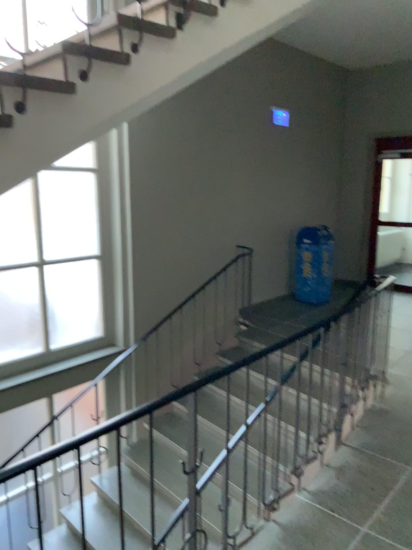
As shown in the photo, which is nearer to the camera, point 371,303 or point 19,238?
point 371,303

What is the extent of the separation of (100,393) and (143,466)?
0.85 meters

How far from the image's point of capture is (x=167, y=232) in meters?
4.90

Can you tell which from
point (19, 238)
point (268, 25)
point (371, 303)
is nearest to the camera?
point (268, 25)

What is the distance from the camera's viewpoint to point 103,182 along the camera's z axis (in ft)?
14.8

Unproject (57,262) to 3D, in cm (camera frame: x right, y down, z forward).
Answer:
(-137, -6, 425)

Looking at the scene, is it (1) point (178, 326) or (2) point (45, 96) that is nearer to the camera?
(2) point (45, 96)

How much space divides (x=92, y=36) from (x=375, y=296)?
272 cm

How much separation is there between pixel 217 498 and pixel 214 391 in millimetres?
1272

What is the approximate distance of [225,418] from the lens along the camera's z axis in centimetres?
428

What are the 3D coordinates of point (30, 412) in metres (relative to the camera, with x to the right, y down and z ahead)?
(-1.50, 1.23, 3.93)

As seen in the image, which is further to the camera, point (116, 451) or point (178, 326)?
point (178, 326)

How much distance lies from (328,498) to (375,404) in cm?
130

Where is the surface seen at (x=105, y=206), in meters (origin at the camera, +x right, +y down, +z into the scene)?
(-1.00, -0.63, 4.57)

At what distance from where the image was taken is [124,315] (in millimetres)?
4793

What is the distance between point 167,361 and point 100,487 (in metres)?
1.35

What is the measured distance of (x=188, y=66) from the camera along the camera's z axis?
2.47 metres

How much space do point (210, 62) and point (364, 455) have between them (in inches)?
99.7

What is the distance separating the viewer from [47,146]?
1979 mm

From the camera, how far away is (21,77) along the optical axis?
1.94 metres

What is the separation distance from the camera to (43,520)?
4.15 m

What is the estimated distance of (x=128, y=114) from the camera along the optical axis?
228 centimetres

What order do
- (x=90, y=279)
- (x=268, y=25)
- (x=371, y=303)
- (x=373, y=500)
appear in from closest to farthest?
(x=373, y=500), (x=268, y=25), (x=371, y=303), (x=90, y=279)
